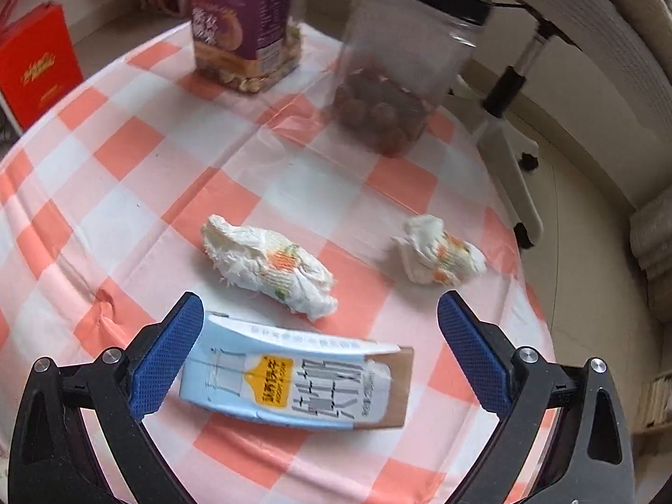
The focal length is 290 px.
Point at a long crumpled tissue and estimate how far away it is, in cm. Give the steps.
Position in the image: (271, 266)
Opposite edges: (258, 292), (283, 235)
Span in pixels = sqrt((283 - 258)^2 + (292 - 235)^2) = 62 px
Real span: about 3.7 cm
Depth = focal length * real span / span in pixels = 290 * 3.7 / 62 = 17.3 cm
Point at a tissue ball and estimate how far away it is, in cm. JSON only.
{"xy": [435, 256], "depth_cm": 17.6}
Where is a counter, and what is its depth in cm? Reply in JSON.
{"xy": [135, 143], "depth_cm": 21.1}
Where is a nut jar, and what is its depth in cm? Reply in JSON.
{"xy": [247, 26], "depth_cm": 19.2}
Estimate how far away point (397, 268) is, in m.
0.20
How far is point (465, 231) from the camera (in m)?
0.23
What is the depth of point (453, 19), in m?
0.14
